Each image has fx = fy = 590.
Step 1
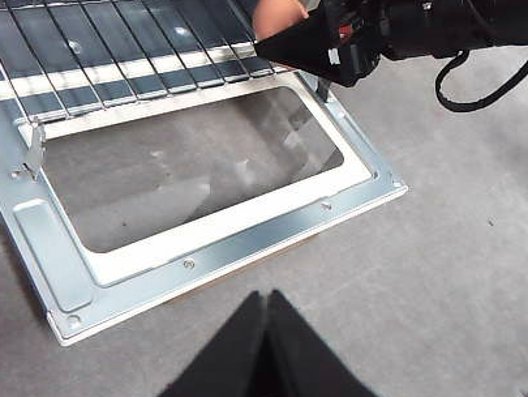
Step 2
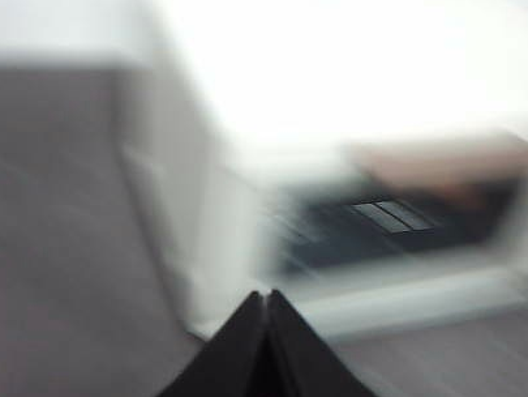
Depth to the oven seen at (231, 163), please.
Approximately 32.8 cm.
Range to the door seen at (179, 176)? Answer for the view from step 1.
Approximately 45.3 cm.
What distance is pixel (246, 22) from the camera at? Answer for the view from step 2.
Approximately 42.7 cm.
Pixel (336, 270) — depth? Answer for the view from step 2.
Approximately 43.5 cm.
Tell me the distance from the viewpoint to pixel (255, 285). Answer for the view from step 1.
Approximately 42.6 cm.
